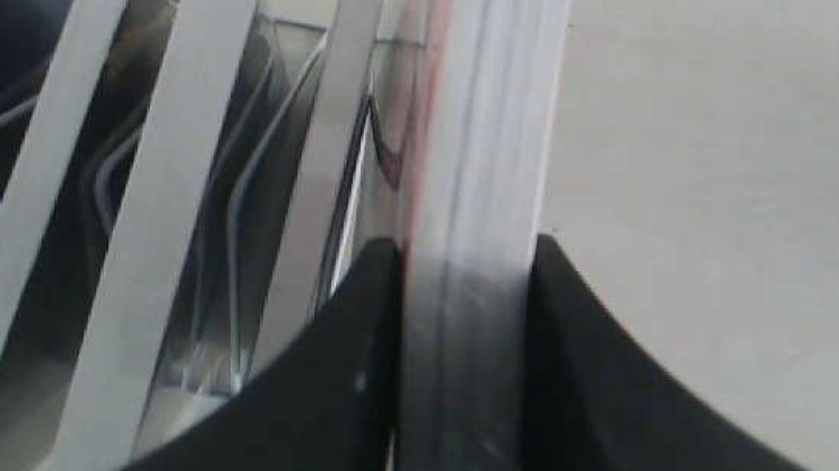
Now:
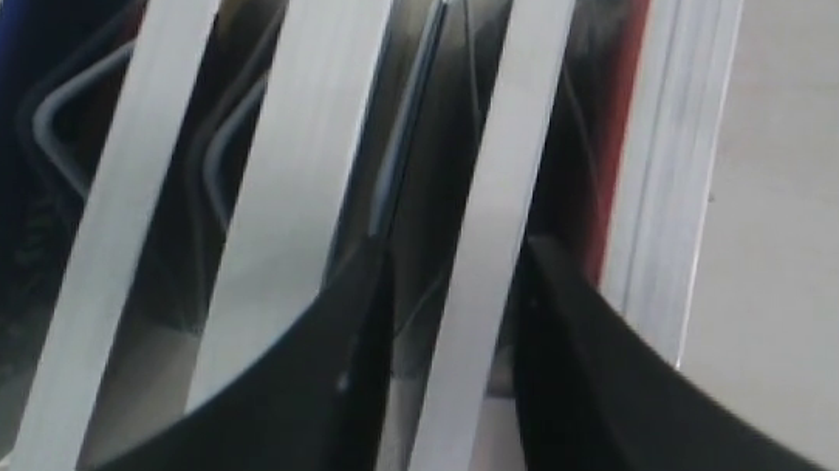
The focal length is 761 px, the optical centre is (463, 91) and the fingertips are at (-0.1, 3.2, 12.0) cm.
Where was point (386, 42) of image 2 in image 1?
[246, 95]
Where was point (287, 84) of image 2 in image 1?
[159, 118]
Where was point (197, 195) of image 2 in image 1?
[88, 211]
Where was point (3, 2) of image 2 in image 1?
out of view
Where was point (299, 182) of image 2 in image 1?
[166, 193]
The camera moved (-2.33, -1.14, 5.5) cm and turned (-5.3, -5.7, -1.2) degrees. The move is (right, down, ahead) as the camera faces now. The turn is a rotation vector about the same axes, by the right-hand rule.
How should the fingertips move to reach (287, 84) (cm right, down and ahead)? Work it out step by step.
In image 1: (159, 118)
Lens distortion: small
With the camera's turn undone = (159, 118) rotated by (5.3, 5.7, 1.2) degrees = (244, 42)
Shift in x = 244 - 287 = -43 px
Pixels from centre = 244 - 463 = -219 px
Depth = (focal length * move right - pixels from centre * move ahead) / shift = (761 * (-2.33) - (-219) * 5.5) / (-43) = (-1773.13 - (-1204.5)) / (-43) = -568.63 / (-43) = 13.2 cm
Right of the camera = (x - centre x) * depth / focal length = (287 - 463) * 13.2 / 761 = -3.1 cm
Down from the camera = (y - centre y) * depth / focal length = (84 - 91) * 13.2 / 761 = -0.1 cm
From the fingertips = (right, down, depth) - fingertips = (-3.1, -0.1, 13.2) - (-0.1, 3.2, 12.0) = (-3.0, -3.3, 1.2) cm
Is that point where the fingertips would close? no
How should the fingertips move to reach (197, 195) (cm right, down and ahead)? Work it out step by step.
In image 1: (88, 211)
Lens distortion: small
With the camera's turn undone = (88, 211) rotated by (5.3, 5.7, 1.2) degrees = (179, 129)
Shift in y = 129 - 195 = -66 px
Pixels from centre = 129 - 91 = 38 px
Depth = (focal length * move down - pixels from centre * move ahead) / shift = (761 * (-1.14) - 38 * 5.5) / (-66) = (-867.54 - 209) / (-66) = -1076.54 / (-66) = 16.3 cm
Right of the camera = (x - centre x) * depth / focal length = (197 - 463) * 16.3 / 761 = -5.7 cm
Down from the camera = (y - centre y) * depth / focal length = (195 - 91) * 16.3 / 761 = 2.2 cm
From the fingertips = (right, down, depth) - fingertips = (-5.7, 2.2, 16.3) - (-0.1, 3.2, 12.0) = (-5.6, -1.0, 4.3) cm
Is that point where the fingertips would close? no
